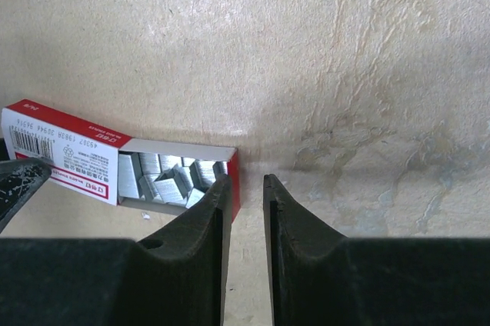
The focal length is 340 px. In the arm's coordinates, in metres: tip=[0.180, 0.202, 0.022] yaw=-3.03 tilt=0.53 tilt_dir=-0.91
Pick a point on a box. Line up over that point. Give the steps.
Box: at (150, 175)
Going straight down, the gripper lands at: (256, 165)
Error right in the image ≈ -0.053 m
Error up in the image ≈ -0.008 m
Image right, in the arm's axes = (cos(yaw), sin(yaw)) = (cos(-3.03), sin(-3.03)) = (-0.994, -0.111)
Image up, in the arm's axes = (-sin(yaw), cos(yaw)) = (0.111, -0.994)
Move = error right × image right + error up × image up = -0.053 × (-0.994, -0.111) + (-0.008) × (0.111, -0.994) = (0.052, 0.014) m
Goal = tip + move = (0.180, 0.202) + (0.052, 0.014) = (0.232, 0.216) m
Distance to move = √(0.052² + 0.014²) = 0.054 m
Lined up already (within 0.02 m)? 0.054 ≥ 0.02, so no
